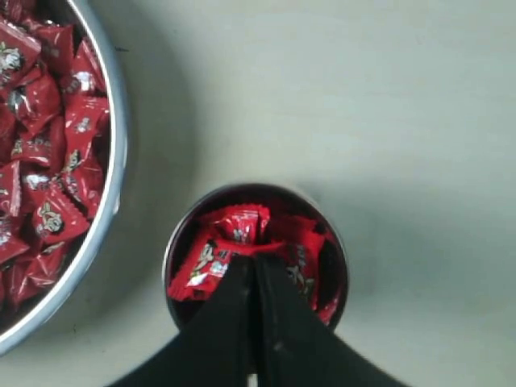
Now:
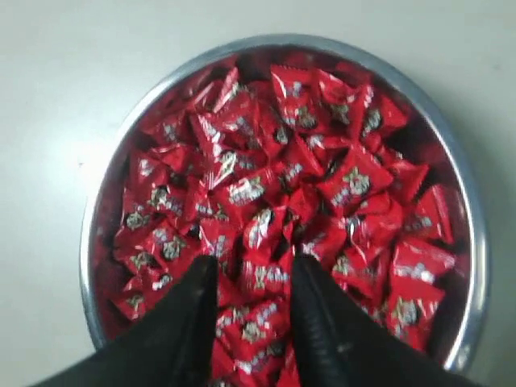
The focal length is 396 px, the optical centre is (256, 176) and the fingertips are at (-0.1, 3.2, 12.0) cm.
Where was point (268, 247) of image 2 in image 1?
out of view
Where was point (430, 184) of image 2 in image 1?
[79, 40]
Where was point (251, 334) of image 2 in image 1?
out of view
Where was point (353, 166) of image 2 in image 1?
[1, 41]
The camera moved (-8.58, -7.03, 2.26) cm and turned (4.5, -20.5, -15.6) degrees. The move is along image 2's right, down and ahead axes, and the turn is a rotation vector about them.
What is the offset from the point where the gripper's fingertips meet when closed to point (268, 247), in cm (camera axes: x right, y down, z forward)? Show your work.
Match in image 1: out of view, so can't triangulate
Depth ≈ 23.9 cm
Right of the camera = (x - centre x) · depth / focal length = (268 - 256) · 23.9 / 396 = 0.7 cm
Down from the camera = (y - centre y) · depth / focal length = (247 - 176) · 23.9 / 396 = 4.3 cm
Offset = (right, down, depth) - fingertips = (0.7, 4.3, 23.9) - (-0.1, 3.2, 12.0) = (0.8, 1.1, 11.9) cm
Between the fingers? no
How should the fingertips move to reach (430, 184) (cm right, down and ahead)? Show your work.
Match in image 1: (79, 40)
Lens distortion: small
Without the rotation = (79, 40) rotated by (-4.5, 20.5, 15.6) degrees = (266, 62)
Disparity in x = 266 - 430 = -164 px
Pixels from centre = 266 - 256 = 10 px
Depth = (focal length · move right - pixels from centre · move ahead) / disparity = (396 · (-8.58) - 10 · 2.26) / (-164) = (-3397.68 - 22.6) / (-164) = -3420.28 / (-164) = 20.9 cm
Right of the camera = (x - centre x) · depth / focal length = (430 - 256) · 20.9 / 396 = 9.2 cm
Down from the camera = (y - centre y) · depth / focal length = (184 - 176) · 20.9 / 396 = 0.4 cm
Offset = (right, down, depth) - fingertips = (9.2, 0.4, 20.9) - (-0.1, 3.2, 12.0) = (9.3, -2.8, 8.9) cm
Between the fingers? no
